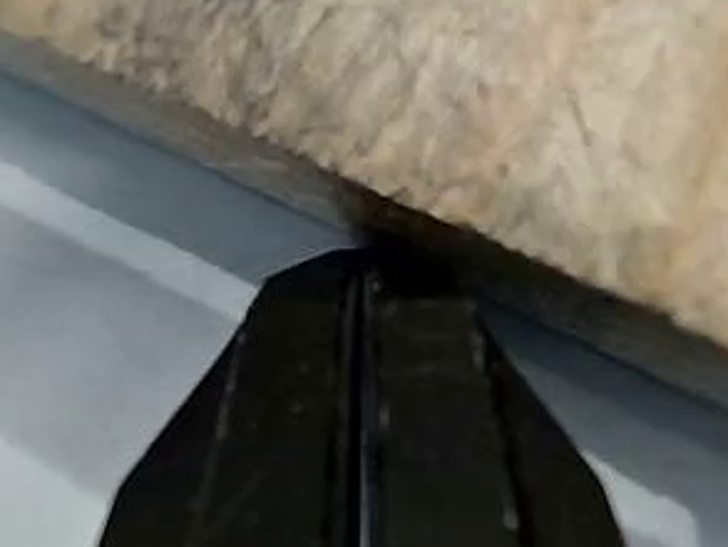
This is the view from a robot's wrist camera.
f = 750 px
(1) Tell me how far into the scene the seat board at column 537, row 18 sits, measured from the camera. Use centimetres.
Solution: 7.2
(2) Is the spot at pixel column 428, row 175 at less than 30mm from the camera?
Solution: No
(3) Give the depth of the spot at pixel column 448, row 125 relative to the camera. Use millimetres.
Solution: 72
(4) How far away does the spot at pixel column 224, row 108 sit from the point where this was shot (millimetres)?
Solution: 75
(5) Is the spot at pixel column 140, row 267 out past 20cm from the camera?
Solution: No
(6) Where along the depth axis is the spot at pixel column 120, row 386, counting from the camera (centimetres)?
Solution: 9.8
